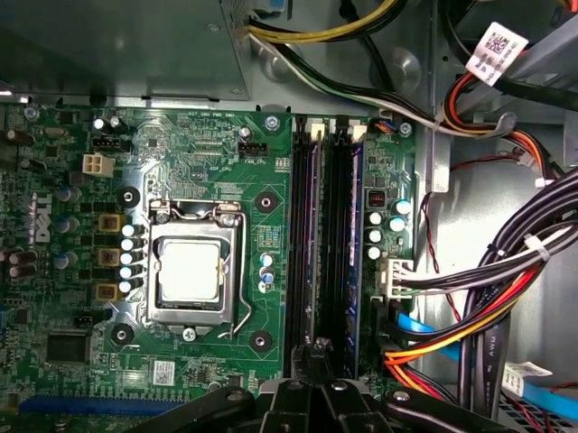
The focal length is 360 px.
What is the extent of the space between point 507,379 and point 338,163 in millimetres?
126

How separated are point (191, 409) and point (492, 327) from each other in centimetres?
12.0

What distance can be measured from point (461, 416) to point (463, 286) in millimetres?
68

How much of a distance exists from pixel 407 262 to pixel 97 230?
163mm

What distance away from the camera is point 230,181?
195 mm

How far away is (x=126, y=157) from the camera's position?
0.640ft

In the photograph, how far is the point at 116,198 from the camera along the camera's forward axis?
7.64 inches

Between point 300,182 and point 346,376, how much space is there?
0.102 metres

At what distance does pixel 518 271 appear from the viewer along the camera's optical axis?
0.139 metres

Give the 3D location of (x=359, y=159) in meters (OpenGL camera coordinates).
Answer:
(0.034, 0.030, -0.170)

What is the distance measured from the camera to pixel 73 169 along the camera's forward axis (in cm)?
19.5

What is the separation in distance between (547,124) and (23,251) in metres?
0.308

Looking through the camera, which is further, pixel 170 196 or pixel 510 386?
pixel 170 196

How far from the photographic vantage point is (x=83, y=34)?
13.8 centimetres

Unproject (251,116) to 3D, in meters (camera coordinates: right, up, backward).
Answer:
(-0.020, 0.057, -0.196)

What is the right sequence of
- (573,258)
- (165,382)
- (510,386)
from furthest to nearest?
(573,258)
(165,382)
(510,386)

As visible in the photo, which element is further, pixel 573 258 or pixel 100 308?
pixel 573 258

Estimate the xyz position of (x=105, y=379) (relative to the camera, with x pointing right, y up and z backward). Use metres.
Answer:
(-0.099, -0.086, -0.192)

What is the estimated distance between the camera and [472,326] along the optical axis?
0.469 ft

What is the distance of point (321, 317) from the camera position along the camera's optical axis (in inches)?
7.50

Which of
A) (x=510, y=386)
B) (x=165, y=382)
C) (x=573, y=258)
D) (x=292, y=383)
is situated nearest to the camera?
(x=292, y=383)

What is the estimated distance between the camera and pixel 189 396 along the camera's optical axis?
19.1 centimetres

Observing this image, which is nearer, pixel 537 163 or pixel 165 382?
pixel 537 163
